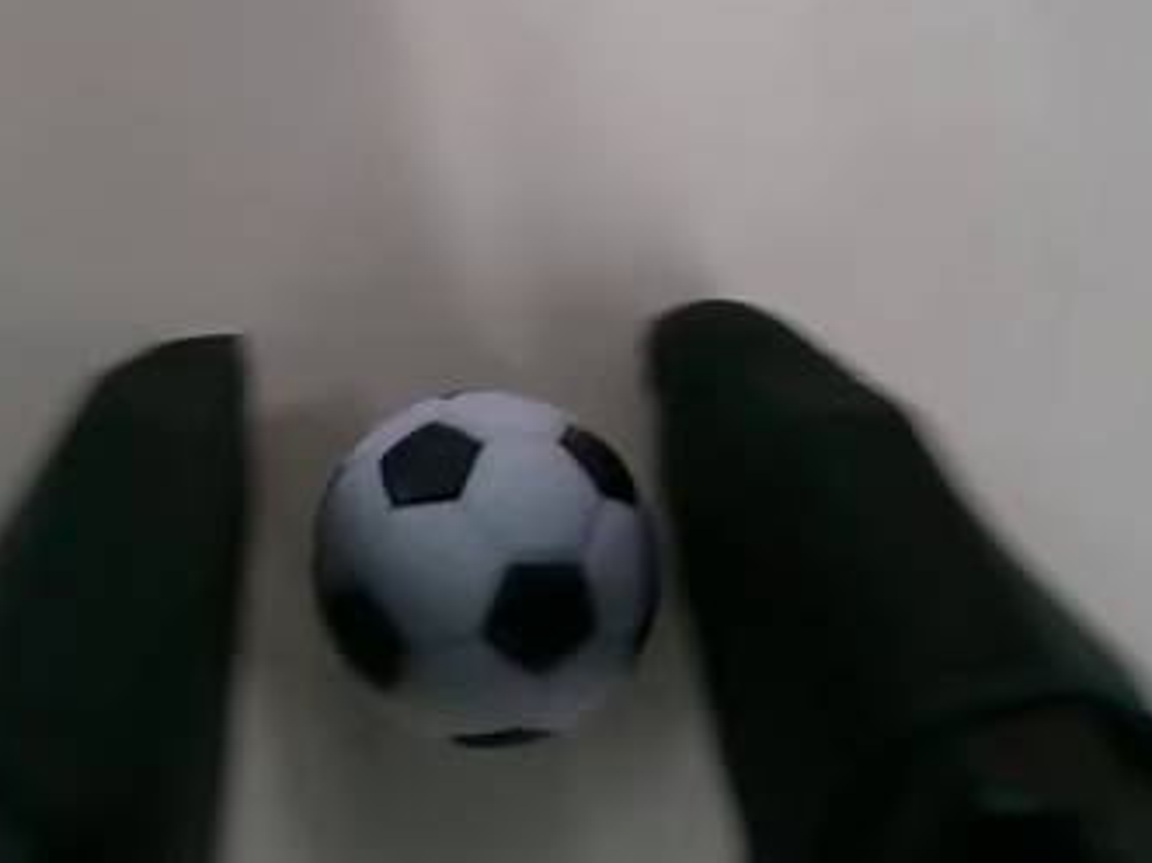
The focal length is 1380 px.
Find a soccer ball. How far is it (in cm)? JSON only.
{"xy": [482, 558], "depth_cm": 8.1}
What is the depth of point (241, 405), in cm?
8.3
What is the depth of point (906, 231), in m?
0.11
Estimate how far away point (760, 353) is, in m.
0.08
